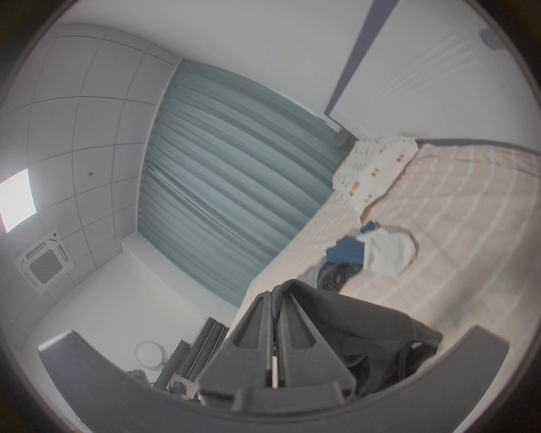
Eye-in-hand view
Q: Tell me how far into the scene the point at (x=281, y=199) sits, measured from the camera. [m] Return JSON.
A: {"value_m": 1.629}
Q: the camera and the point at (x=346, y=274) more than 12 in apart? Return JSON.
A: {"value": true}
